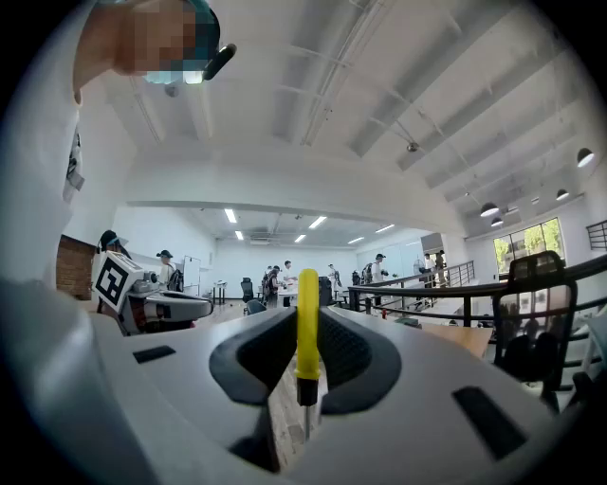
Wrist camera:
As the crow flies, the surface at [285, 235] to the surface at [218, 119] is 4.86 metres.
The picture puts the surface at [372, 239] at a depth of 5.87 metres.
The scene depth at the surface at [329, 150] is 2.52 metres.
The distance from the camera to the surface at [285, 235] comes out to 6.12 metres.
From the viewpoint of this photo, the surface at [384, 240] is 5.70 metres away.
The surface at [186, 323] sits 0.17 metres from the camera.
